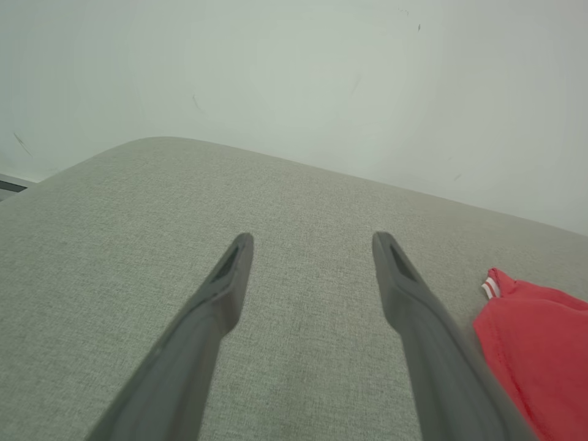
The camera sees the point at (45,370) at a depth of 0.173 meters.
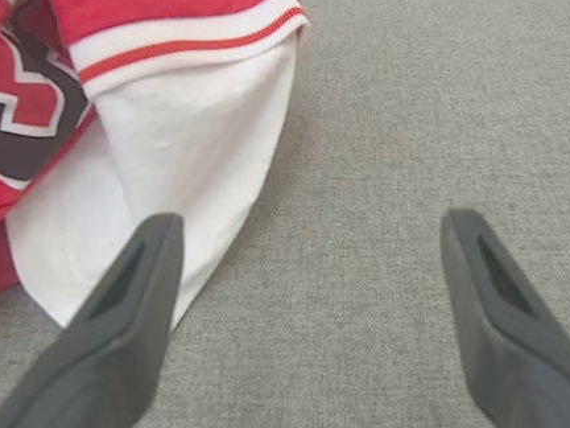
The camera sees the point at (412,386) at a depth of 0.182 meters.
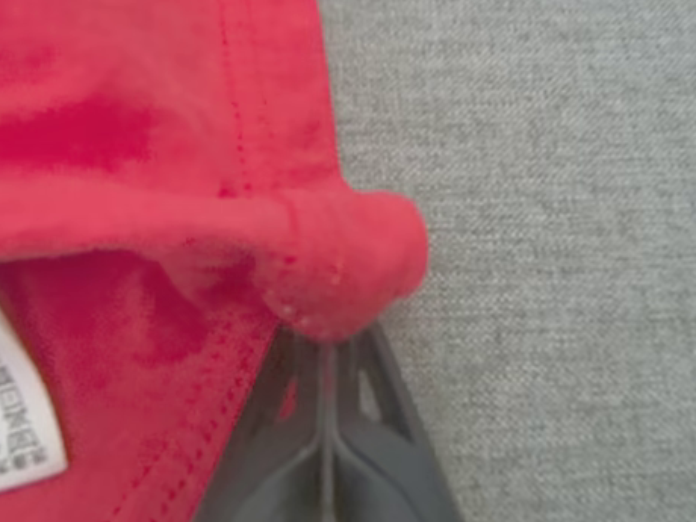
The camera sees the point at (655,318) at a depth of 0.114 meters.
